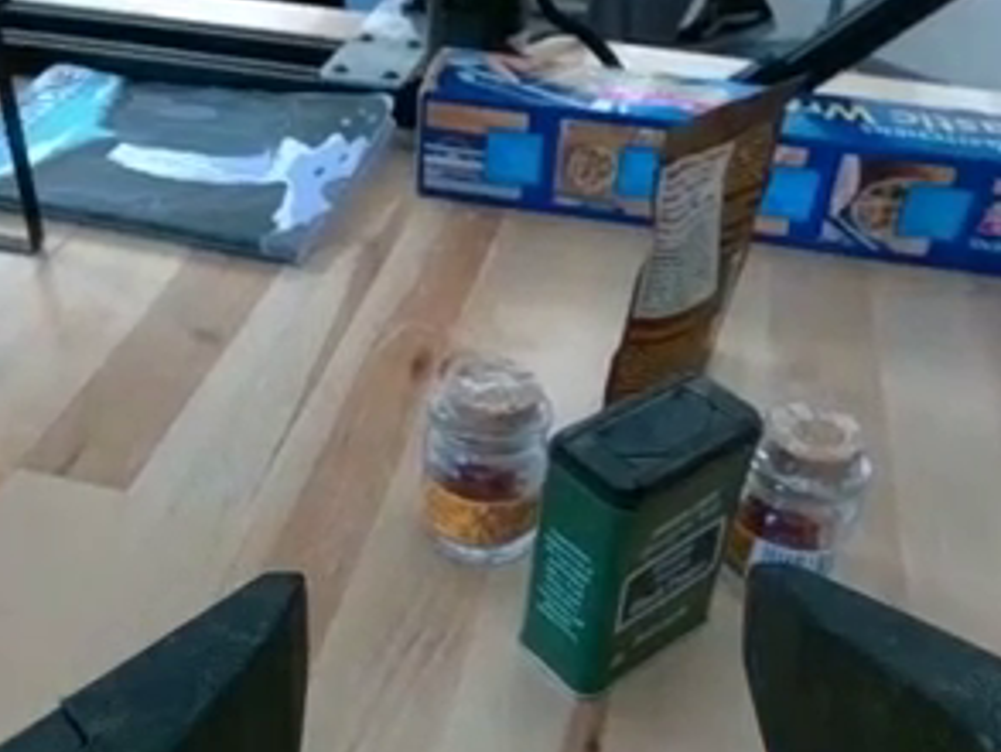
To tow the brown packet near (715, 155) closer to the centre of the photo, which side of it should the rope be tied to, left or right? left
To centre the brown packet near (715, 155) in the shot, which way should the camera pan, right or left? right
